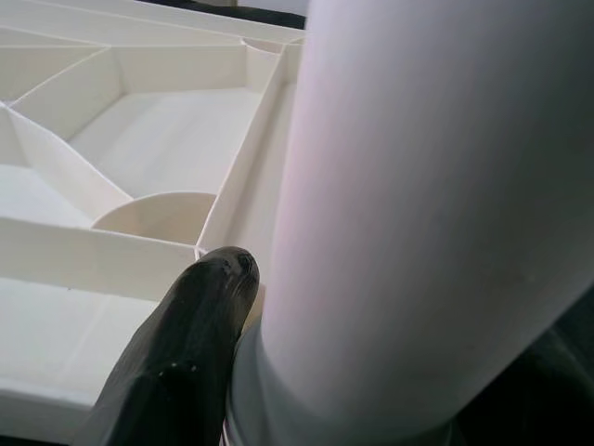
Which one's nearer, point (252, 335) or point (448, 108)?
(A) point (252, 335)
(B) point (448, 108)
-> B
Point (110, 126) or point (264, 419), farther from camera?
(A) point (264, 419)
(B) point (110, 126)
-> B
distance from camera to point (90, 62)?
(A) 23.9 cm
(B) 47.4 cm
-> A
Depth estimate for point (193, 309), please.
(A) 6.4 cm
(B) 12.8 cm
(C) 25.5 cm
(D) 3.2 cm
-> A
